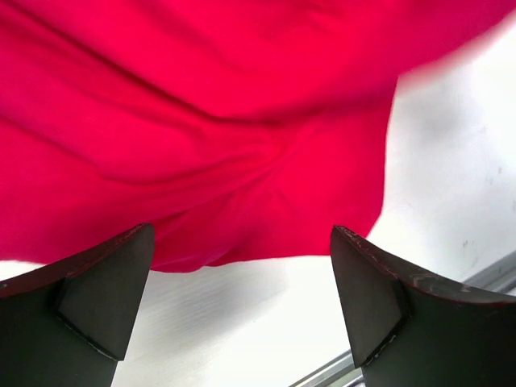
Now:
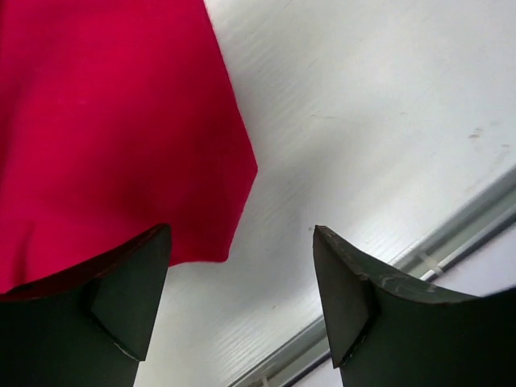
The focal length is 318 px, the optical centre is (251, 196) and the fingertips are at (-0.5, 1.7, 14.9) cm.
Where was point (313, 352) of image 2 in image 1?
[346, 378]
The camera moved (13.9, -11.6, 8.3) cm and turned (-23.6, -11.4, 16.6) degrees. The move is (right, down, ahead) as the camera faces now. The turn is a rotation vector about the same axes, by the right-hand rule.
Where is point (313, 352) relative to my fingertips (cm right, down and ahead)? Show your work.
Same point in image 1: (346, 378)
Lens distortion: small
Without the rotation = (346, 378) rotated by (23.6, 11.4, -16.6) degrees = (434, 199)
Shift in y = 199 - 352 = -153 px
Pixels from centre = 199 - 196 = 3 px
Depth = (focal length * move down - pixels from centre * move ahead) / shift = (318 * (-11.6) - 3 * 8.3) / (-153) = (-3688.8 - 24.9) / (-153) = -3713.7 / (-153) = 24.3 cm
Right of the camera = (x - centre x) * depth / focal length = (313 - 251) * 24.3 / 318 = 4.7 cm
Down from the camera = (y - centre y) * depth / focal length = (352 - 196) * 24.3 / 318 = 11.9 cm
Offset = (right, down, depth) - fingertips = (4.7, 11.9, 24.3) - (-0.5, 1.7, 14.9) = (5.2, 10.2, 9.4) cm
Is that point where the fingertips would close? no
